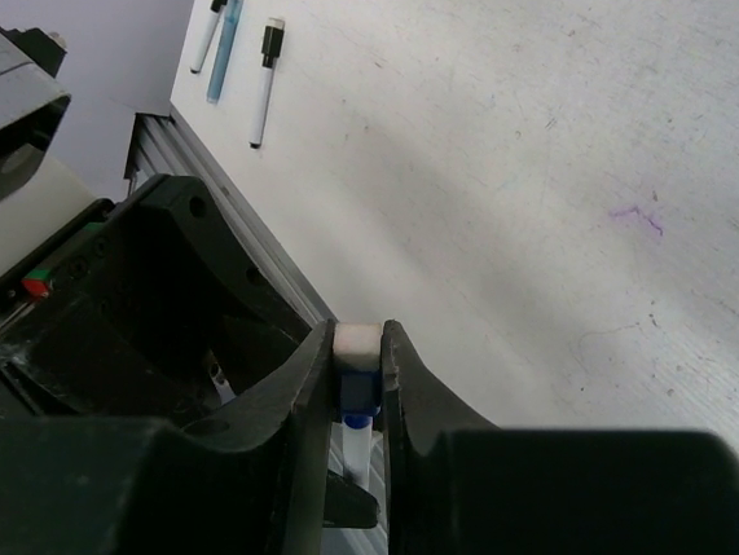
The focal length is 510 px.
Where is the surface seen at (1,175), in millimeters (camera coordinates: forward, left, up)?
(130, 94, 26)

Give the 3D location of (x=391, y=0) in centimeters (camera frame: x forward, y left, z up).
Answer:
(34.2, -1.5, 18.8)

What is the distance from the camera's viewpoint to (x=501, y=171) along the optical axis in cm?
28.7

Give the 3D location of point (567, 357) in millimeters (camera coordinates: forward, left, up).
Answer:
(263, -104, -42)

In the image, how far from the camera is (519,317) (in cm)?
28.3

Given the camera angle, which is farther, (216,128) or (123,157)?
(123,157)

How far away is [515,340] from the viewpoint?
0.28 m

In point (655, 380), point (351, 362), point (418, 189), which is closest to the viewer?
point (351, 362)

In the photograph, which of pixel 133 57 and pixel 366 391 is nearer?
pixel 366 391

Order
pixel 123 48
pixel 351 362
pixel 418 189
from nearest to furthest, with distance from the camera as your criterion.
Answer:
pixel 351 362
pixel 418 189
pixel 123 48

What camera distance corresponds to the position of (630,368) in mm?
240

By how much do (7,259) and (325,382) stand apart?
3.75 inches

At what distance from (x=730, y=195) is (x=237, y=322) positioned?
206 millimetres

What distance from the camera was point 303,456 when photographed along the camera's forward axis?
0.08 metres

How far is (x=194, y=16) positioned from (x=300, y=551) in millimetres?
597

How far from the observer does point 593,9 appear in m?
0.24

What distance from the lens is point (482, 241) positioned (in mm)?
299

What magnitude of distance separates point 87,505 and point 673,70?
266 mm

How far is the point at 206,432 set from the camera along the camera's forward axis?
2.86 inches

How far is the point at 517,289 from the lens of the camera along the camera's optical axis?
28.3cm

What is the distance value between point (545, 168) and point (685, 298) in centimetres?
9.4

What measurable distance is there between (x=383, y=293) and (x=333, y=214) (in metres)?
0.08

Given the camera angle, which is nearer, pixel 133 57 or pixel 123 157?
pixel 133 57
